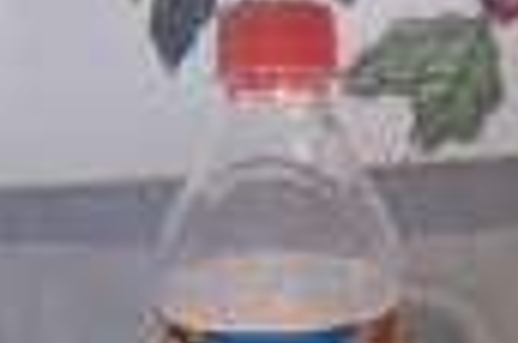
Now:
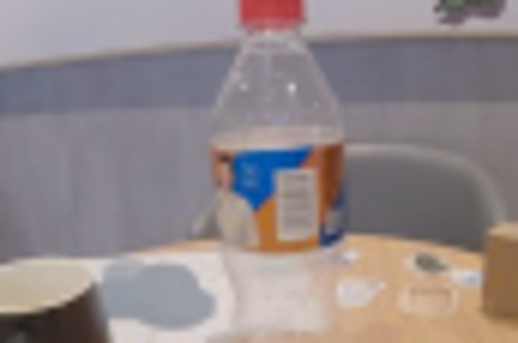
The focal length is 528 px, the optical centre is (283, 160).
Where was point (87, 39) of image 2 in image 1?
[39, 166]
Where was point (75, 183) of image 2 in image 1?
[27, 318]
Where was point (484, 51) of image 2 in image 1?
[463, 176]
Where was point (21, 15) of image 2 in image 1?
out of view
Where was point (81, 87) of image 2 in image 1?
[33, 217]
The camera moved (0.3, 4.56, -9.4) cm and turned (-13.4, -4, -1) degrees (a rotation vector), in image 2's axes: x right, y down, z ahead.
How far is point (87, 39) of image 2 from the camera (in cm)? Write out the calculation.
In image 1: (39, 166)
Lens distortion: too large to triangulate
Depth ≈ 142.9 cm
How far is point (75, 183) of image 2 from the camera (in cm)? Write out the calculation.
In image 1: (27, 318)
Lens distortion: too large to triangulate
Depth ≈ 159.1 cm
